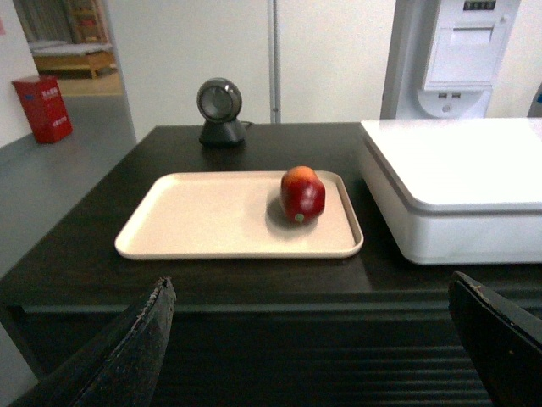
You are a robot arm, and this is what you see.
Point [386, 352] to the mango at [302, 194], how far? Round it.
0.21 m
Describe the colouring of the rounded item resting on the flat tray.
It is mostly dark red, with an orange patch toward the top.
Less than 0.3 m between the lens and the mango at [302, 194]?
nope
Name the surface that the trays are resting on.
A dark tabletop
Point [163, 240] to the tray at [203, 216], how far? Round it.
0.07 m
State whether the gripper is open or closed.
Open
